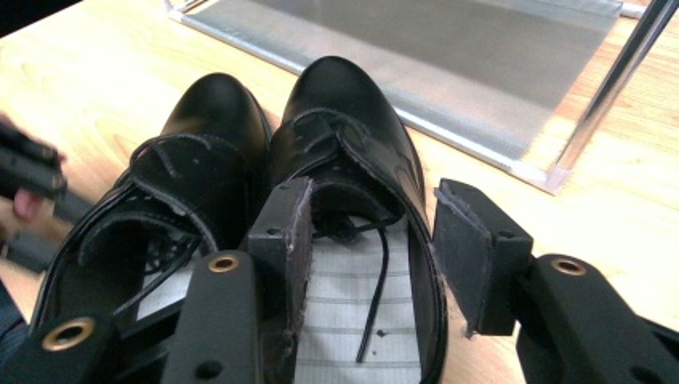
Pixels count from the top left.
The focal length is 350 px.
<question>delta depth point 194,56 vs point 516,138? Give it in millimetres.</question>
<answer>119mm.</answer>
<question>How far away from the viewer does point 662,45 sit? Give it in millimetres.</question>
<answer>Roughly 325mm.</answer>
<question>is the camera less than 29mm away from point 534,333</question>
<answer>Nope</answer>
<question>what is distance of point 162,37 to the camera
Give it in millimetres.</question>
<answer>Estimated at 424mm.</answer>
<question>Depth-wise, point 409,357 or point 210,213: which comes first?</question>
<answer>Point 210,213 is nearer.</answer>
<question>What's the straight distance from point 210,213 over to point 194,56? Give it in millimetres.</question>
<answer>I get 311mm.</answer>
<question>I need the actual distance from point 662,45 to point 534,333, not the on-screen one. Give it in millimetres.</question>
<answer>407mm</answer>
